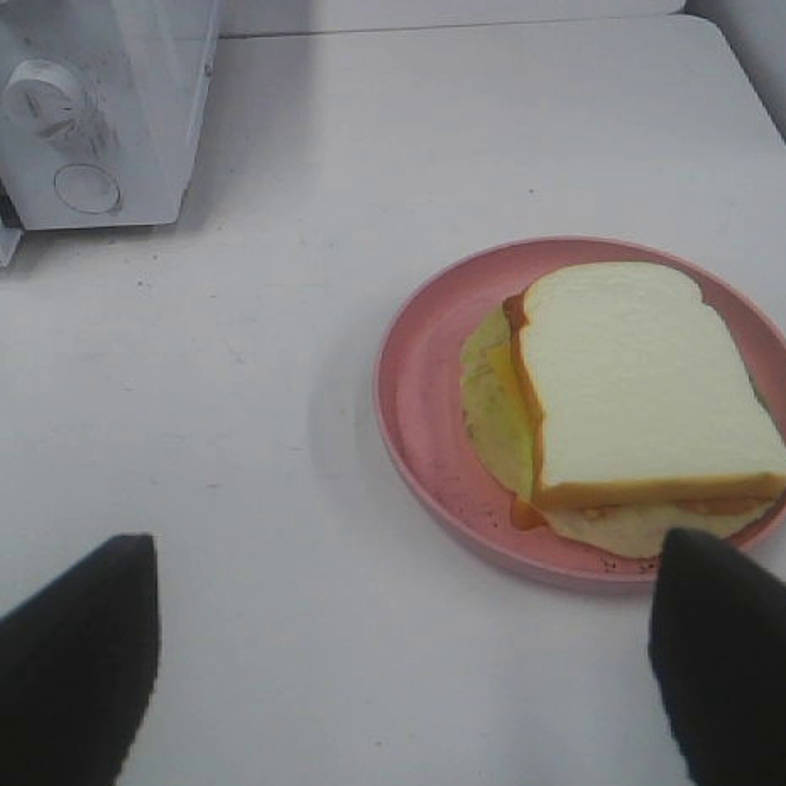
- side shift to align with the round pink plate at (416,425): 12 millimetres right.
- the sandwich at (641,396) side relative to gripper (left/right): Right.
- fingertip approach offset of the round pink plate at (416,425): 287 millimetres.
